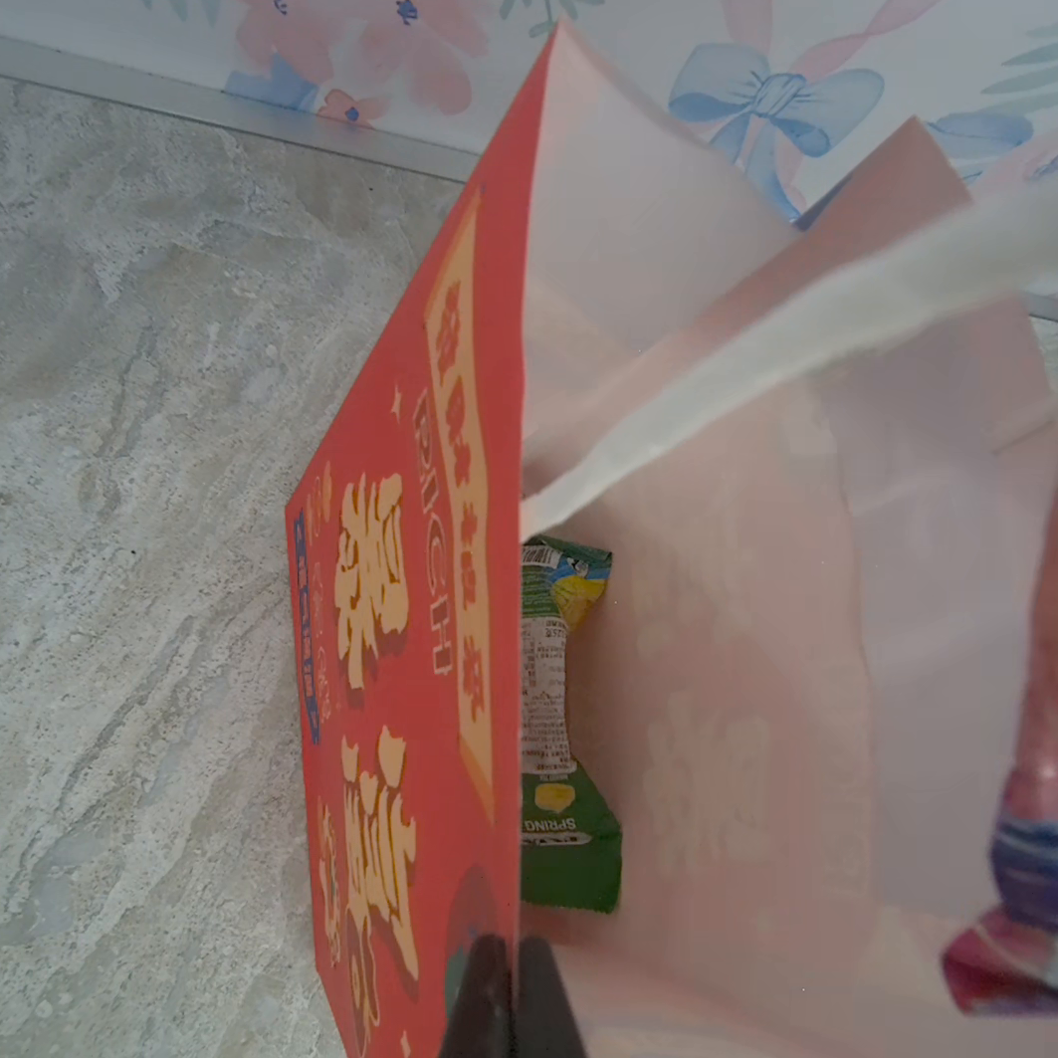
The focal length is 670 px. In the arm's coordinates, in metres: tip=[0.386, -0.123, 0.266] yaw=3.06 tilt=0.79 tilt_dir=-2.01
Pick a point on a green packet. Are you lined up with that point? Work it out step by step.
Green packet: pixel (570, 831)
Where the gripper would land if it went straight down: (454, 927)
Error right in the image: about 0.084 m
Error up in the image: about 0.005 m
Image right, in the arm's axes = (cos(yaw), sin(yaw)) = (cos(3.06), sin(3.06)) = (-0.997, 0.082)
Image up, in the arm's axes = (-sin(yaw), cos(yaw)) = (-0.082, -0.997)
Move = error right * image right + error up * image up = 0.084 * (-0.997, 0.082) + 0.005 * (-0.082, -0.997) = (-0.084, 0.002) m
New position = tip + move = (0.386, -0.123) + (-0.084, 0.002) = (0.302, -0.121) m
Distance to move = sqrt((-0.084)^2 + 0.002^2) = 0.084 m
Lined up (within 0.02 m)? 0.084 >= 0.02, so no
